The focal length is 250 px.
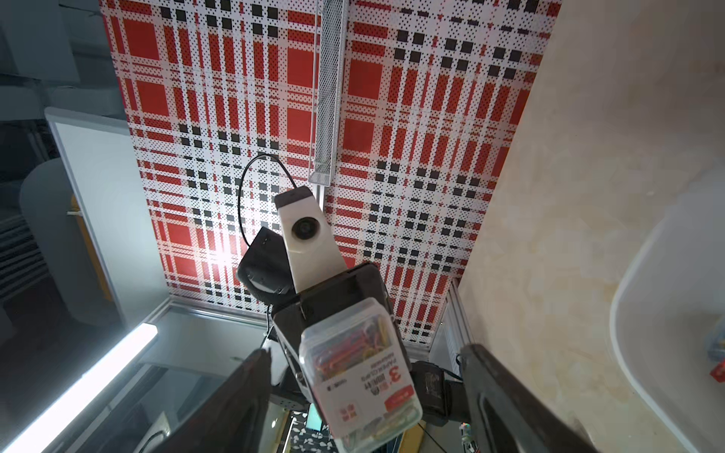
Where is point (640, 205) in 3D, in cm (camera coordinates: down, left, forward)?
(-1.6, -28.0, 25.7)

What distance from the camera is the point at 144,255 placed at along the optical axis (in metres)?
0.864

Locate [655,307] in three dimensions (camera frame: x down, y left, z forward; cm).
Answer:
(6.1, -22.0, 19.2)

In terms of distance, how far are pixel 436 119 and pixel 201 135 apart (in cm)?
59.9

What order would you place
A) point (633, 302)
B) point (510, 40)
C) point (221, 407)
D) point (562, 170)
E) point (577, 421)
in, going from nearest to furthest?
1. point (221, 407)
2. point (633, 302)
3. point (577, 421)
4. point (562, 170)
5. point (510, 40)

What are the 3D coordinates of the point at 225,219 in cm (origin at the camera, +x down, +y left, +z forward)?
(-1.0, 41.8, 76.0)

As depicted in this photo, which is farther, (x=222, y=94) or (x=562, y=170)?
(x=222, y=94)

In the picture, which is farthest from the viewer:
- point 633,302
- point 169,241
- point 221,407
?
point 169,241

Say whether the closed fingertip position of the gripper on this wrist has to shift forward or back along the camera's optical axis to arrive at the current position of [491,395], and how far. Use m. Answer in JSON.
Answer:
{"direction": "back", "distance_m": 0.018}

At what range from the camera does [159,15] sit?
1.835 feet

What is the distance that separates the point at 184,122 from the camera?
2.148 ft

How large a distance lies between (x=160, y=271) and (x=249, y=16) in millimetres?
815

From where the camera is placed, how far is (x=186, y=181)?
2.372ft

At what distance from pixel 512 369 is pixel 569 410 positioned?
11.7 cm

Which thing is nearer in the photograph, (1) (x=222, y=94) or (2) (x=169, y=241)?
(1) (x=222, y=94)

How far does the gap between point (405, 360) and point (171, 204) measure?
0.878 meters

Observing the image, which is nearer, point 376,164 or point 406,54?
point 406,54

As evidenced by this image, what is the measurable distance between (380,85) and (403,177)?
0.207 m

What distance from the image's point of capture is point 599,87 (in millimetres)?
332

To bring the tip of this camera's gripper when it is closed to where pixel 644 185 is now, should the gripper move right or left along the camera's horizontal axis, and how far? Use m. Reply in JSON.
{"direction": "right", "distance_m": 0.283}

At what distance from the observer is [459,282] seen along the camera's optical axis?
0.699 metres

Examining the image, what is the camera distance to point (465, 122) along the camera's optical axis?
0.586m

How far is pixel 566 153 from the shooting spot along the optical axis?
14.69 inches

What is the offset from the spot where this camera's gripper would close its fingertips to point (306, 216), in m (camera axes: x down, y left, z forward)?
(-0.055, 0.046, 0.100)

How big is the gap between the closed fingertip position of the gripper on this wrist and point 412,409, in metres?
0.062

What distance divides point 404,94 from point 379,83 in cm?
6.0

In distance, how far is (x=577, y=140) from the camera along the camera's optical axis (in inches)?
14.04
